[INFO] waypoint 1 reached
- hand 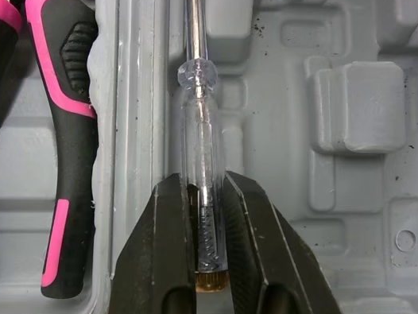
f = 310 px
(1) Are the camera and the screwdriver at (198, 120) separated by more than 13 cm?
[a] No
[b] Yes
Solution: [a]
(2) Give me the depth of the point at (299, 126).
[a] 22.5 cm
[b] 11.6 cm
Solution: [b]
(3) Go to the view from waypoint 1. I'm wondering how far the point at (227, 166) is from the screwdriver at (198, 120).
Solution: 1.8 cm
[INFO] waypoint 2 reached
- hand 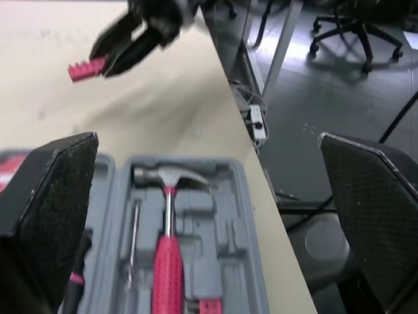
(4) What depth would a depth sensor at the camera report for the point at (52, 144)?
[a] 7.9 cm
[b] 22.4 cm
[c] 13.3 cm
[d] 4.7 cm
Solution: [a]
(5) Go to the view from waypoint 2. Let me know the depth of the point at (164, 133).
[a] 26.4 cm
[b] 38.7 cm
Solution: [b]
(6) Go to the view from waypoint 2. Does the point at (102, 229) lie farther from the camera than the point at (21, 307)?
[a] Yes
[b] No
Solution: [a]
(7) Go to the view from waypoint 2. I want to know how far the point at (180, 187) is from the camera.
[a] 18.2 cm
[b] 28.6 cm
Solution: [b]
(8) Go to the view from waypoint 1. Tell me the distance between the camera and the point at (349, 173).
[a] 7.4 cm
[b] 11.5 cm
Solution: [b]
